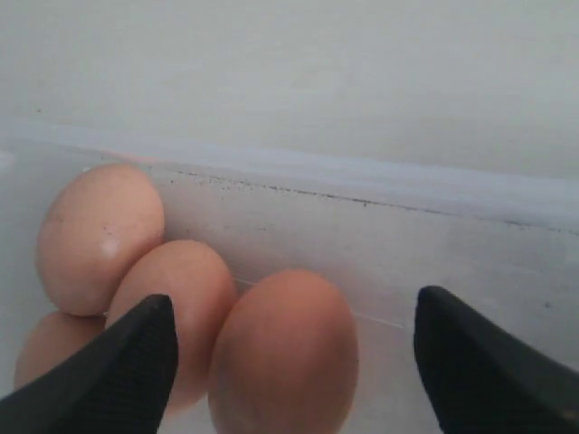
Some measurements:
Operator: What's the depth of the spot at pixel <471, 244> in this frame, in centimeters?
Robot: 14.4 cm
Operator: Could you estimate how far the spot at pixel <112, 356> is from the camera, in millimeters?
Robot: 85 mm
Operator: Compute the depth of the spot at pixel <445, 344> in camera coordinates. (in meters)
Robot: 0.100 m
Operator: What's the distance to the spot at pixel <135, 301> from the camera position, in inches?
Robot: 5.5 in
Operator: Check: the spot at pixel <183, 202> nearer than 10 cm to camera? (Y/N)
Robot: N
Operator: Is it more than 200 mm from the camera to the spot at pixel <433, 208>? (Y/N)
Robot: N
